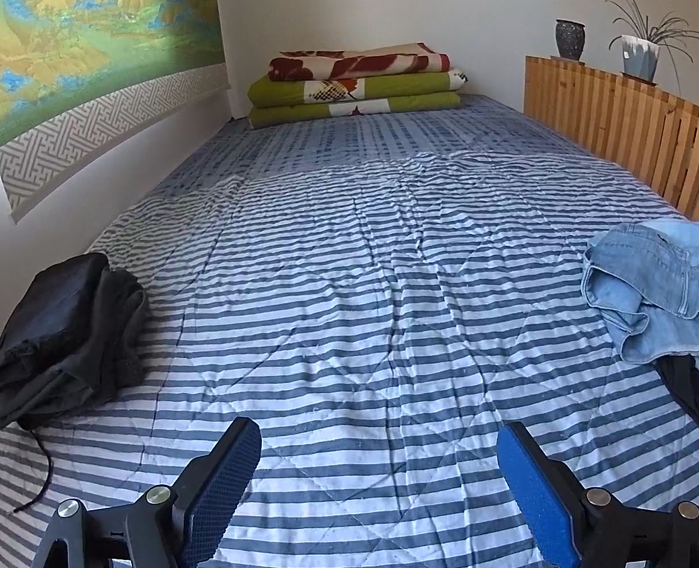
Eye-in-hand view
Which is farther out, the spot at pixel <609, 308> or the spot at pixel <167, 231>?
the spot at pixel <167, 231>
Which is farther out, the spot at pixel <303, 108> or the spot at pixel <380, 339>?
the spot at pixel <303, 108>
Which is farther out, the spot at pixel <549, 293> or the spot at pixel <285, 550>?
the spot at pixel <549, 293>
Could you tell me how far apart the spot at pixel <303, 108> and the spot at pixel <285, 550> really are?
approximately 158.0 cm
